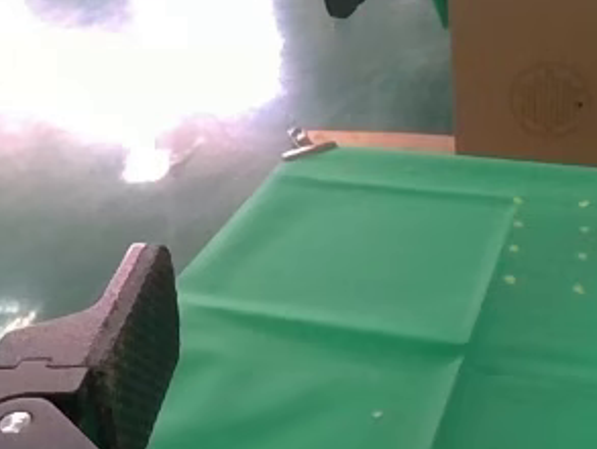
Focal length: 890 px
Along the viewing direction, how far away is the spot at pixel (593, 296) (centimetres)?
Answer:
Its depth is about 86.0 cm.
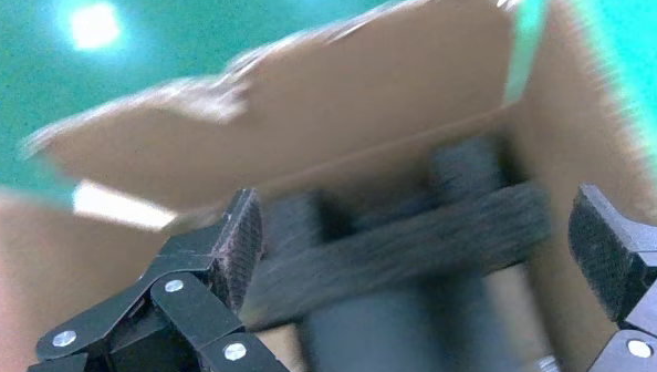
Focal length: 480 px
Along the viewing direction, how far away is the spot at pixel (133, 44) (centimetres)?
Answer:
Its depth is about 46.7 cm.
